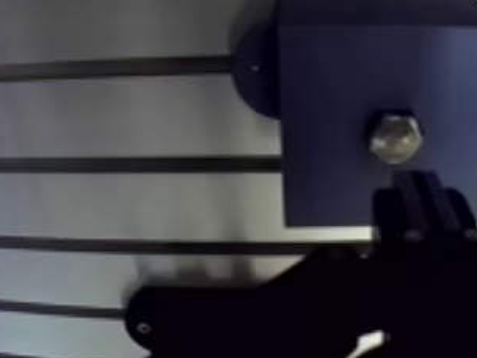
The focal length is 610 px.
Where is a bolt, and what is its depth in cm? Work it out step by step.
Location: (394, 142)
Edge pixels: (384, 162), (408, 116)
Size in pixels = √((408 − 384)² + (162 − 116)²) = 52 px
Real size ≈ 1.7 cm
Distance from the camera = focal length × real size ÷ size in pixels = 610 × 1.7 ÷ 52 = 19.9 cm
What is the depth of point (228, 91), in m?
0.267
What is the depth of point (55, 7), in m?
0.247
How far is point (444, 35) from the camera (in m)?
0.186
